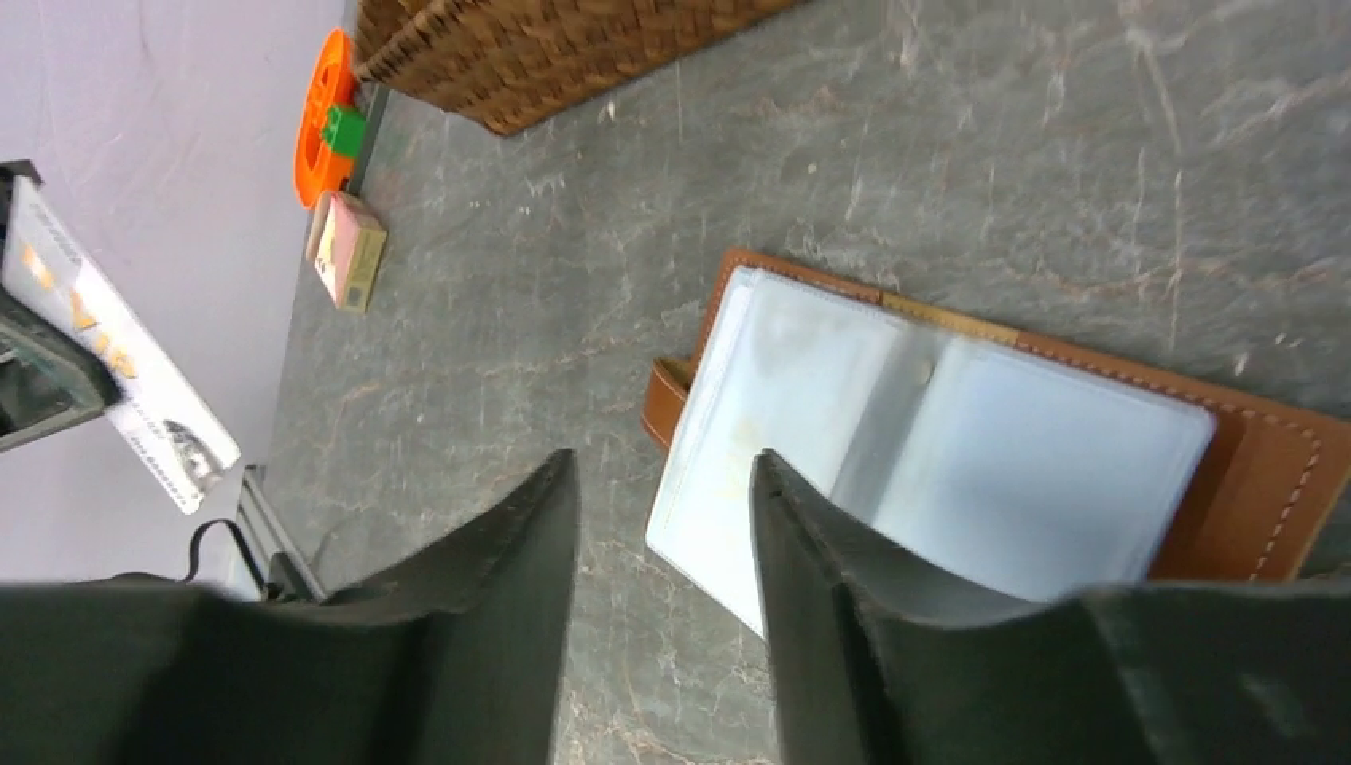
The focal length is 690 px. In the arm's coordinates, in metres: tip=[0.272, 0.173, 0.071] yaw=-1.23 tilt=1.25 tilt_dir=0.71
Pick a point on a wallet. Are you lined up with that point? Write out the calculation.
Wallet: at (1268, 482)
Going straight down, the gripper lands at: (836, 475)
Error right in the image ≈ 0.093 m
Error up in the image ≈ -0.007 m
Image right, in the arm's axes = (cos(yaw), sin(yaw)) = (cos(-1.23), sin(-1.23)) = (0.334, -0.942)
Image up, in the arm's axes = (-sin(yaw), cos(yaw)) = (0.942, 0.334)
Move = error right × image right + error up × image up = 0.093 × (0.334, -0.942) + (-0.007) × (0.942, 0.334) = (0.024, -0.090) m
Target = tip + move = (0.272, 0.173) + (0.024, -0.090) = (0.296, 0.083) m
Distance to move = √(0.024² + (-0.090)²) = 0.093 m
Lined up (within 0.02 m)? 0.093 ≥ 0.02, so no
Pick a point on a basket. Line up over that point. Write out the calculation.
Basket: at (504, 59)
Going straight down, the gripper lands at: (836, 475)
Error right in the image ≈ -0.121 m
Error up in the image ≈ 0.174 m
Image right, in the arm's axes = (cos(yaw), sin(yaw)) = (cos(-1.23), sin(-1.23)) = (0.334, -0.942)
Image up, in the arm's axes = (-sin(yaw), cos(yaw)) = (0.942, 0.334)
Move = error right × image right + error up × image up = -0.121 × (0.334, -0.942) + 0.174 × (0.942, 0.334) = (0.123, 0.172) m
Target = tip + move = (0.272, 0.173) + (0.123, 0.172) = (0.395, 0.345) m
Distance to move = √(0.123² + 0.172²) = 0.211 m
Already lined up (within 0.02 m)? 0.211 ≥ 0.02, so no
